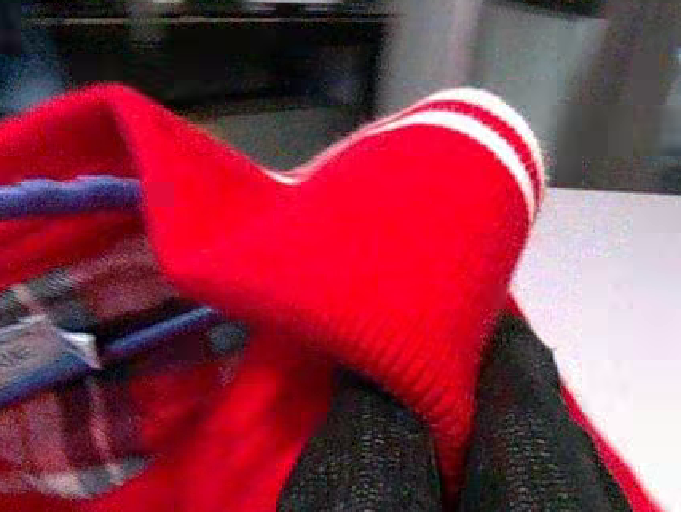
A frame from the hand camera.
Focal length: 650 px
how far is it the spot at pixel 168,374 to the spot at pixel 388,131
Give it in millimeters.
They're about 66 millimeters apart.
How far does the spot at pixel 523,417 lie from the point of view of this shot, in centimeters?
About 7 centimeters.
